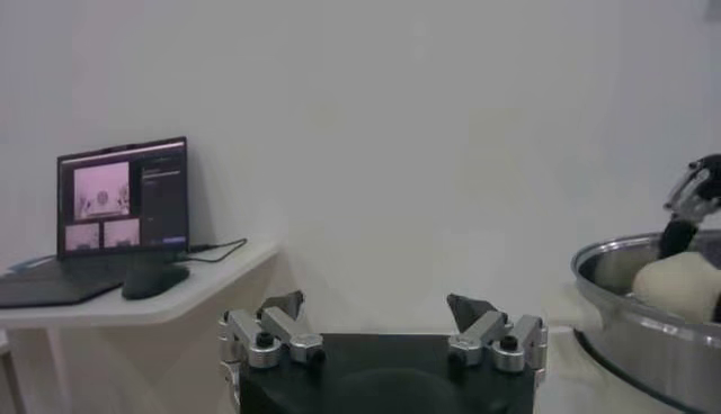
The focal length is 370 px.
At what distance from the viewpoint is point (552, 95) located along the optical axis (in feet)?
2.143

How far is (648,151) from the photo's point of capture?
24.81 inches

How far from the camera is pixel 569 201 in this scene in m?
0.668

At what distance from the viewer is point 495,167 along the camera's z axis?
2.257ft

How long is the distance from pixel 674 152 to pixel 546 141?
7.98 inches

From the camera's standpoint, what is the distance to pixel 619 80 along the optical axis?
628mm

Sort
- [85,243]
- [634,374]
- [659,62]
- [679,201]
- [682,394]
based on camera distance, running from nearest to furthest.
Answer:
[682,394] → [634,374] → [679,201] → [659,62] → [85,243]

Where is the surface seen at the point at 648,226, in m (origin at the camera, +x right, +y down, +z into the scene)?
(0.502, 0.032, 0.644)

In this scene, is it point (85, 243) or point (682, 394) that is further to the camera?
point (85, 243)

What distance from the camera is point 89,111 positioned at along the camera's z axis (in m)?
0.870

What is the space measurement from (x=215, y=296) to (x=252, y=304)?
0.308 ft

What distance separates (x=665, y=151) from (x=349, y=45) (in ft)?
1.938

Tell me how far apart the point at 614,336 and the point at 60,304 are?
704 millimetres

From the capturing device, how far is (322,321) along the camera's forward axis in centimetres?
80.6

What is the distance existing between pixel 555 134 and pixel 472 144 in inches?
5.70

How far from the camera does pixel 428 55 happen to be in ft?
2.262

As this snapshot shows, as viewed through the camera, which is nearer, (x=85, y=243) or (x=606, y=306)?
(x=606, y=306)

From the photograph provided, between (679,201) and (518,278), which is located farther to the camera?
(518,278)

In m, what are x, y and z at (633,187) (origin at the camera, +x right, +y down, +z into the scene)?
(0.474, -0.037, 0.641)

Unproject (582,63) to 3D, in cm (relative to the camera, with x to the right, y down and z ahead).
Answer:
(38.3, -25.2, 63.7)

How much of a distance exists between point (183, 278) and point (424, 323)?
1.511 feet

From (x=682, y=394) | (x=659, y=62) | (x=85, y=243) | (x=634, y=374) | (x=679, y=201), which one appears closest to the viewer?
(x=682, y=394)

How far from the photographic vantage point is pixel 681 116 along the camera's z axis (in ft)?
2.013
